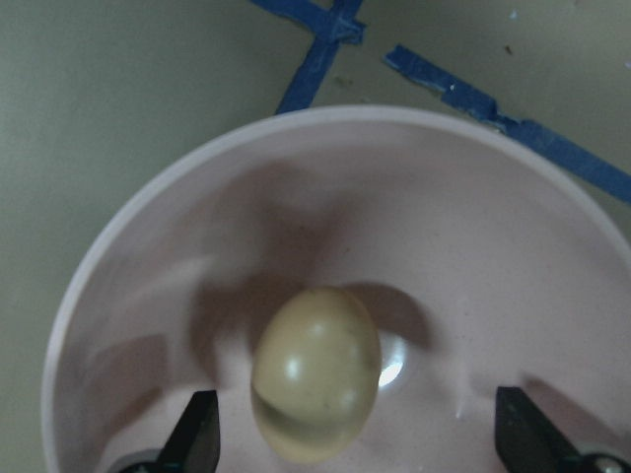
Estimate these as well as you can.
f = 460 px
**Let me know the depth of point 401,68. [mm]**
About 166 millimetres.

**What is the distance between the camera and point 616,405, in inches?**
Around 5.0 inches.

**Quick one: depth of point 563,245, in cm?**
I'd say 14.6 centimetres.

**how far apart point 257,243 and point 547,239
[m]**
I get 0.097 metres.

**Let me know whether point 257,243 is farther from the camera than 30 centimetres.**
No

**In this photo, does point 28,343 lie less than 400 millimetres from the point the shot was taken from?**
Yes

